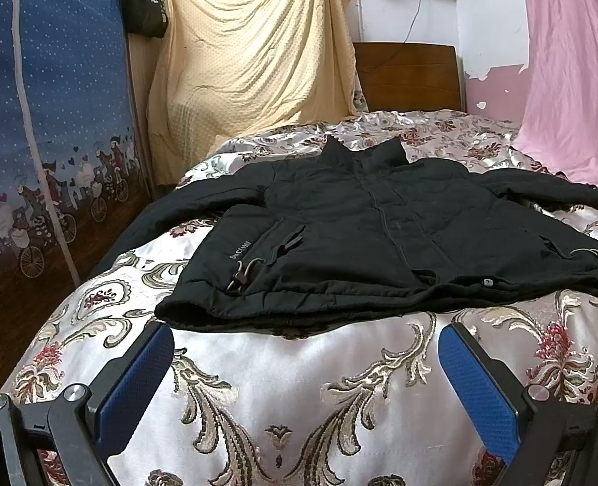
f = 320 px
**Need depth of the surface at (176, 28) from the camera. Tell me briefly.**
It's about 1.39 m away.

**I'm trying to tell which is farther from the camera, the surface at (256, 277) or the surface at (235, 66). Tell me briefly.**
The surface at (235, 66).

**How far would I have to move to get from the surface at (105, 161) to the surface at (235, 66) in a straight line? Tell me briefly.**
They're about 0.87 m apart.

**From where this photo was taken, how far away is the surface at (300, 55)? Tell me briefly.**
1.52 m from the camera.

**I need to know which is nearer the camera, the surface at (99, 472) or the surface at (410, 54). Tell me briefly.**
Closer: the surface at (99, 472)

**I'd like the distance from the camera to the surface at (105, 161). Tell me briefly.**
1.01 m.

**How far is the surface at (99, 472) located from the surface at (256, 277)? Tell me briefly.**
About 0.23 m, straight-line.

